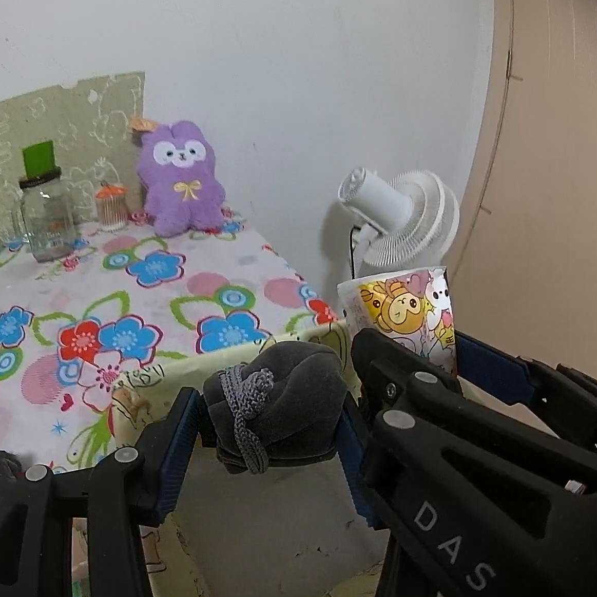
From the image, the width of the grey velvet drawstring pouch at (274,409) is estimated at 4.7 centimeters.
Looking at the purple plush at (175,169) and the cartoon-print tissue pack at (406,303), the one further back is the purple plush.
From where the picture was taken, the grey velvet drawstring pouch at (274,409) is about 10.1 centimeters away.
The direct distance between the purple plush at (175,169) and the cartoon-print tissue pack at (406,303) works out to 45.7 centimeters.
